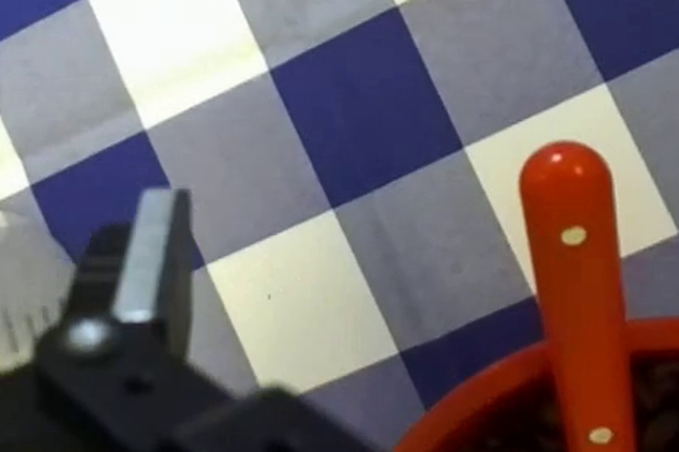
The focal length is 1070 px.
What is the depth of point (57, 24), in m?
0.323
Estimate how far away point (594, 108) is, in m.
0.288
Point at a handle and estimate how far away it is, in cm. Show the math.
Pixel: (565, 185)
Opposite edges: (541, 315), (624, 304)
Size in pixels = √((624 - 541)² + (315 - 304)²) = 84 px
True size ≈ 1.6 cm
Distance = focal length × true size / size in pixels = 1070 × 1.6 / 84 = 20.4 cm
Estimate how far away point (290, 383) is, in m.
0.308
